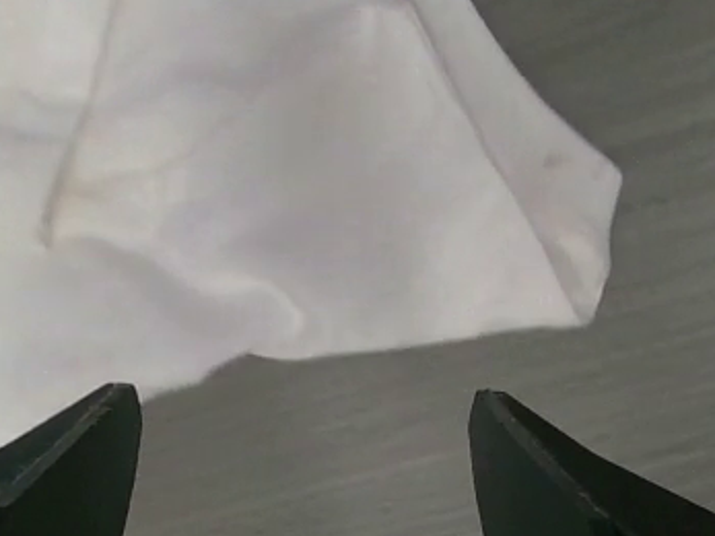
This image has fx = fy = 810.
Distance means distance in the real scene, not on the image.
Operator: how far the point at [664, 427] from the point at [448, 104]
Robot: 12.3 cm
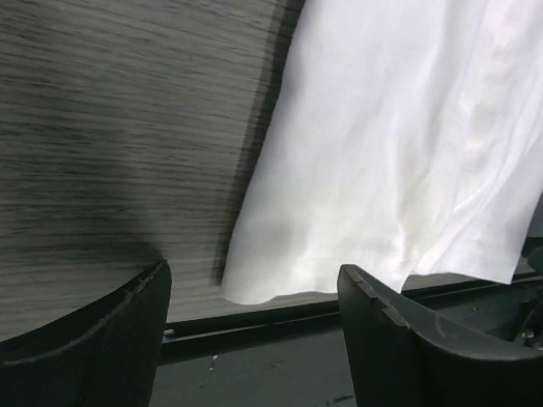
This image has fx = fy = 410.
Operator: how far the point at [258, 402] from the point at [9, 292]
Robot: 14.1 cm
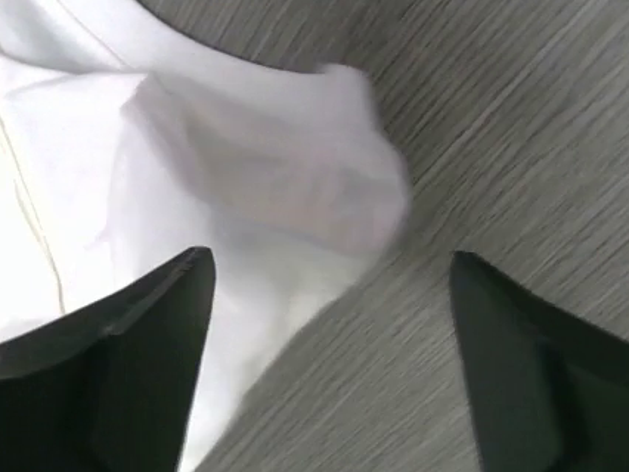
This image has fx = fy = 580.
Operator: how far the point at [257, 98] from the point at [498, 37]
Robot: 7.9 cm
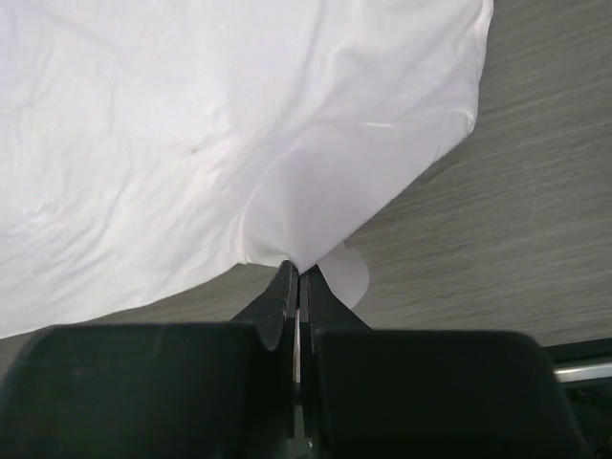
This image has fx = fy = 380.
Operator: how far the point at [102, 20] from the point at [431, 162]
Robot: 35.6 cm
